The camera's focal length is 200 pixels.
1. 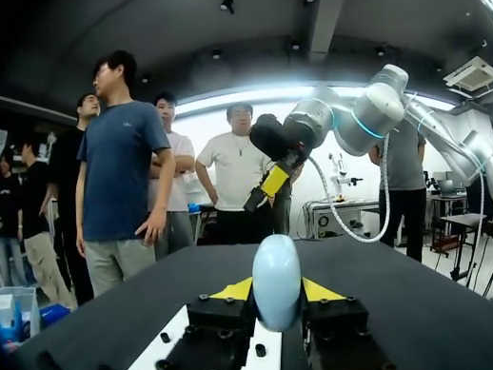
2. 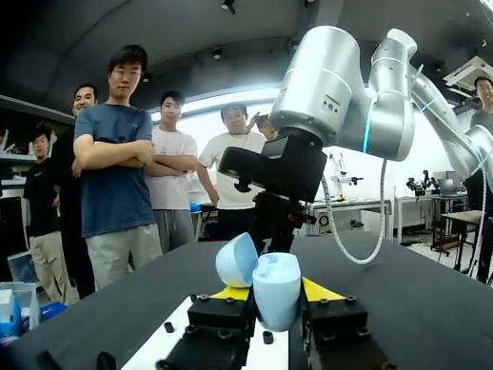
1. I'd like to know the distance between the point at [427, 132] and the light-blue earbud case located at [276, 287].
420cm
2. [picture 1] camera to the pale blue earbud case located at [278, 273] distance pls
8cm
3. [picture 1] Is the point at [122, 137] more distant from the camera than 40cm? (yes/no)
Yes
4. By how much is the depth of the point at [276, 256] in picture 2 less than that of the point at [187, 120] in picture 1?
342cm
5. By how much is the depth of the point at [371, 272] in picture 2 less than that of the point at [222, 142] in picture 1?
117cm
